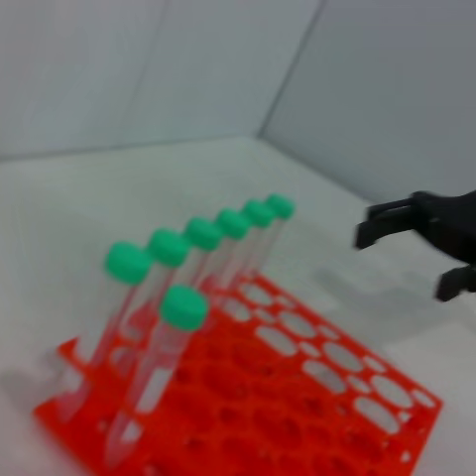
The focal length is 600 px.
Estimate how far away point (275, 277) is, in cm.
58.0
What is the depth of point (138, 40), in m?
0.622
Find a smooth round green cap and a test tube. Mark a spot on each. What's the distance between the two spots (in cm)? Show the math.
Smooth round green cap: at (127, 263), depth: about 26.2 cm
Test tube: at (184, 306), depth: about 25.0 cm
Difference in the image plane: about 3.0 cm
Depth difference = 26.2 - 25.0 = 1.2 cm
Total distance = sqrt(difference in the image plane^2 + depth difference^2) = sqrt(3.0^2 + 1.2^2) = 3.2 cm
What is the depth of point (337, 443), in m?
0.335
